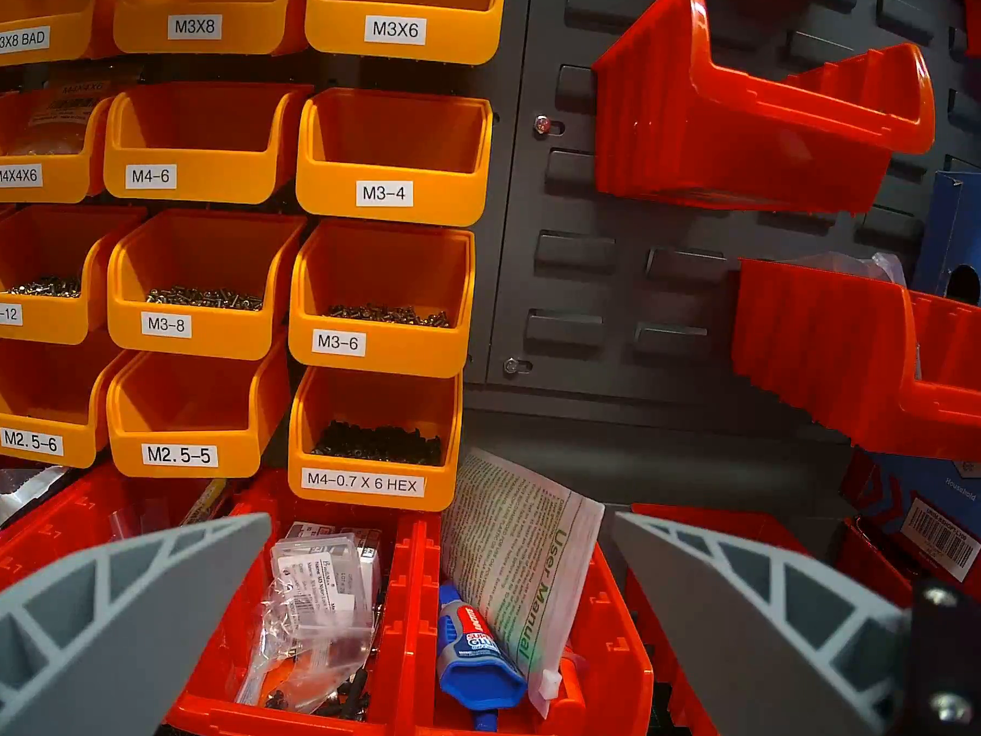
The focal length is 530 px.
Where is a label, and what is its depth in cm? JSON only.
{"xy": [380, 29], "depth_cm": 22.9}
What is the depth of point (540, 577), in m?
0.242
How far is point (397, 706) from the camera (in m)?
0.197
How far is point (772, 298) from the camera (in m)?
0.283
